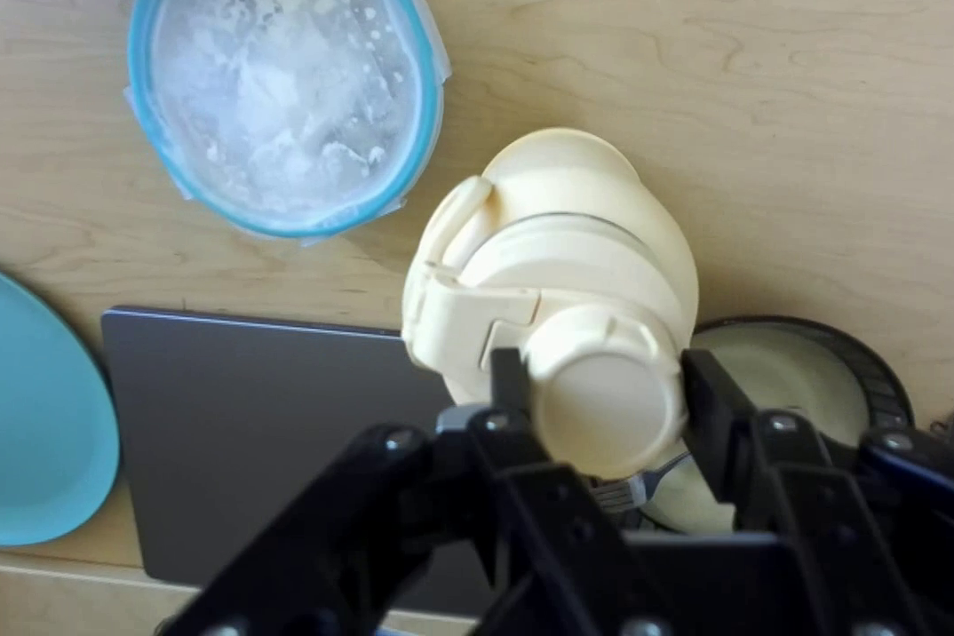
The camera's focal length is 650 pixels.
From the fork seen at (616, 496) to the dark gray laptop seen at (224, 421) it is 29.1 centimeters.
